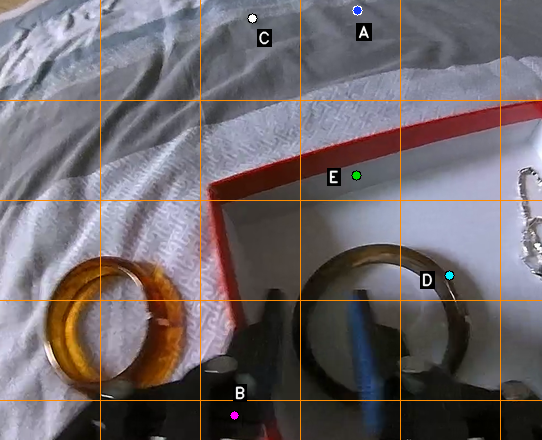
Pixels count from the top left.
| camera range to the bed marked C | 31.0 centimetres |
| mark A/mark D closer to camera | Mark D |
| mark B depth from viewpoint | 6.5 centimetres |
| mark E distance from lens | 16.1 centimetres |
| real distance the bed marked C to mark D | 30.7 centimetres |
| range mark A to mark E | 23.9 centimetres |
